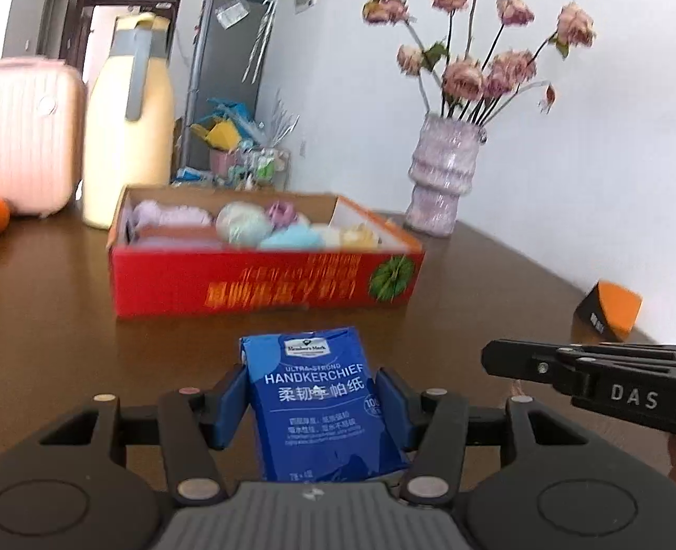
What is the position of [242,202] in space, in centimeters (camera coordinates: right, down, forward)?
(-13.5, -10.3, 54.1)

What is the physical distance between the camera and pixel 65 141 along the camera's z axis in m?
0.448

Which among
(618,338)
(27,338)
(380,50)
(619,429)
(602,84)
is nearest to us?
(27,338)

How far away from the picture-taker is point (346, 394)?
0.442 feet

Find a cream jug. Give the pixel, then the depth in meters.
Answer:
[128,120], 0.439 meters

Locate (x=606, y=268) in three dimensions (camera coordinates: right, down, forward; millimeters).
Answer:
(523, -14, 632)

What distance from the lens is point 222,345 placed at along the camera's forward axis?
0.319m

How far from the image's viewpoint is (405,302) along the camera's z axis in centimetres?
46.3

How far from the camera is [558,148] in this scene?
71.5 centimetres

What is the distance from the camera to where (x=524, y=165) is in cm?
80.6

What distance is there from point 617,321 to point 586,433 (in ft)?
2.034

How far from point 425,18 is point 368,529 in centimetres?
140.9

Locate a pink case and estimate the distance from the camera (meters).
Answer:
(0, 136), 0.386 meters

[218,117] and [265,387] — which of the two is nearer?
[265,387]

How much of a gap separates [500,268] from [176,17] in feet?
15.212

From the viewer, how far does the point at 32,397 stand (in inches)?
8.06

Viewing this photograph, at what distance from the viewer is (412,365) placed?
350 mm

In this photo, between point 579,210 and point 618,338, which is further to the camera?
point 579,210

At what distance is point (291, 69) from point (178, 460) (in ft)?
8.432
